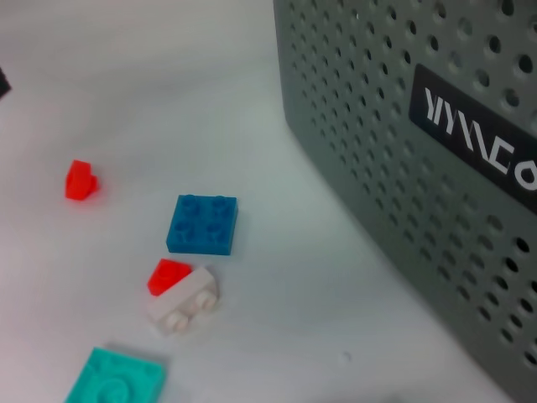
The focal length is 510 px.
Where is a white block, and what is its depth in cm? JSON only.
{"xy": [195, 294], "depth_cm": 22.6}
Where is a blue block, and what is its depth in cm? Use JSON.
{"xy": [202, 227], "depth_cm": 25.2}
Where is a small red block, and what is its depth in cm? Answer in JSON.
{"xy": [170, 272], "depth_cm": 23.4}
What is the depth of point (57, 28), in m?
0.402
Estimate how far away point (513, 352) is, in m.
0.170
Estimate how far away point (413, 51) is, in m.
0.152
